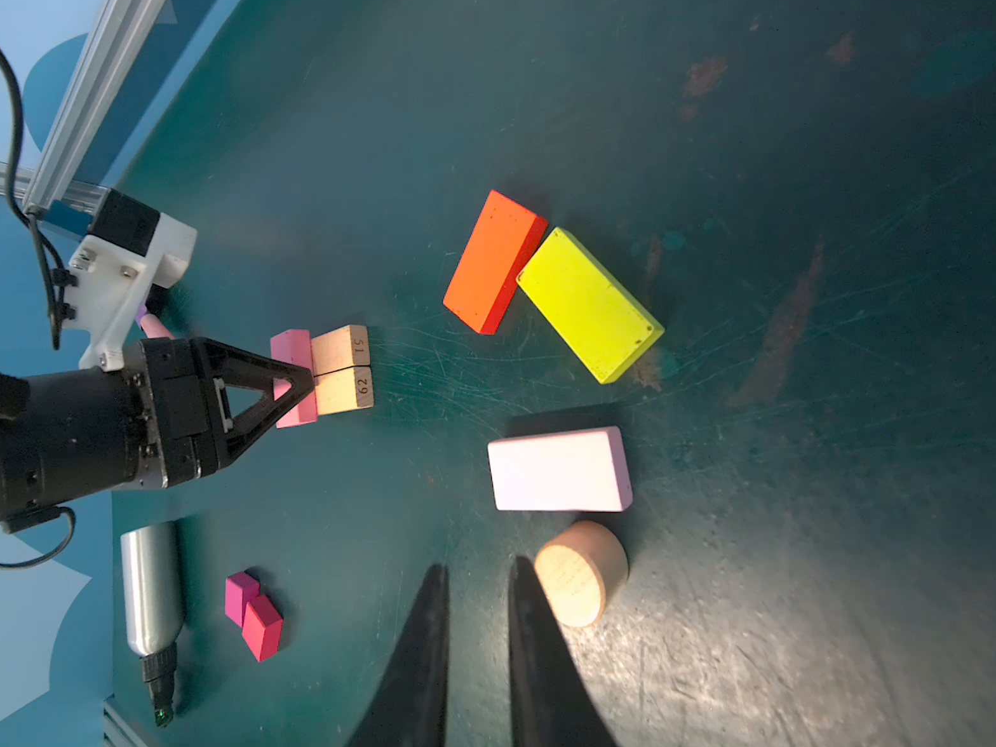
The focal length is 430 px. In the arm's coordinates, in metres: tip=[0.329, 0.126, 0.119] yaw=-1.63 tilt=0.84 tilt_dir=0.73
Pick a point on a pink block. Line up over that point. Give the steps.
Pink block: pixel (559, 471)
Going straight down, the gripper lands at: (611, 493)
Offset right in the image ≈ -0.021 m
Offset up in the image ≈ 0.006 m
Image right, in the arm's axes = (cos(yaw), sin(yaw)) = (cos(-1.63), sin(-1.63)) = (-0.059, -0.998)
Image up, in the arm's axes = (-sin(yaw), cos(yaw)) = (0.998, -0.059)
Move = offset right × image right + offset up × image up = -0.021 × (-0.059, -0.998) + 0.006 × (0.998, -0.059) = (0.007, 0.021) m
New position = tip + move = (0.329, 0.126) + (0.007, 0.021) = (0.336, 0.147) m
Distance to move = √(0.007² + 0.021²) = 0.022 m
Lined up already (within 0.02 m)? 0.022 ≥ 0.02, so no
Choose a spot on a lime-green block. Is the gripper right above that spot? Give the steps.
Lime-green block: pixel (592, 312)
Going straight down, the gripper lands at: (611, 493)
Offset right in the image ≈ -0.005 m
Offset up in the image ≈ 0.068 m
Image right, in the arm's axes = (cos(yaw), sin(yaw)) = (cos(-1.63), sin(-1.63)) = (-0.059, -0.998)
Image up, in the arm's axes = (-sin(yaw), cos(yaw)) = (0.998, -0.059)
Move = offset right × image right + offset up × image up = -0.005 × (-0.059, -0.998) + 0.068 × (0.998, -0.059) = (0.068, 0.001) m
New position = tip + move = (0.329, 0.126) + (0.068, 0.001) = (0.397, 0.127) m
Distance to move = √(0.068² + 0.001²) = 0.068 m
Lined up (within 0.02 m)? 0.068 ≥ 0.02, so no
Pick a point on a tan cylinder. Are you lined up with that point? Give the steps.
Tan cylinder: pixel (580, 560)
Going straight down, the gripper lands at: (611, 493)
Offset right in the image ≈ -0.008 m
Offset up in the image ≈ -0.021 m
Image right, in the arm's axes = (cos(yaw), sin(yaw)) = (cos(-1.63), sin(-1.63)) = (-0.059, -0.998)
Image up, in the arm's axes = (-sin(yaw), cos(yaw)) = (0.998, -0.059)
Move = offset right × image right + offset up × image up = -0.008 × (-0.059, -0.998) + (-0.021) × (0.998, -0.059) = (-0.020, 0.009) m
New position = tip + move = (0.329, 0.126) + (-0.020, 0.009) = (0.309, 0.135) m
Distance to move = √((-0.020)² + 0.009²) = 0.022 m
Lined up (within 0.02 m)? 0.022 ≥ 0.02, so no
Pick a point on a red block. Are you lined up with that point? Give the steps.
Red block: pixel (262, 621)
Going straight down, the gripper lands at: (611, 493)
Offset right in the image ≈ -0.277 m
Offset up in the image ≈ -0.133 m
Image right, in the arm's axes = (cos(yaw), sin(yaw)) = (cos(-1.63), sin(-1.63)) = (-0.059, -0.998)
Image up, in the arm's axes = (-sin(yaw), cos(yaw)) = (0.998, -0.059)
Move = offset right × image right + offset up × image up = -0.277 × (-0.059, -0.998) + (-0.133) × (0.998, -0.059) = (-0.116, 0.284) m
New position = tip + move = (0.329, 0.126) + (-0.116, 0.284) = (0.213, 0.410) m
Distance to move = √((-0.116)² + 0.284²) = 0.307 m
Lined up (within 0.02 m)? 0.307 ≥ 0.02, so no
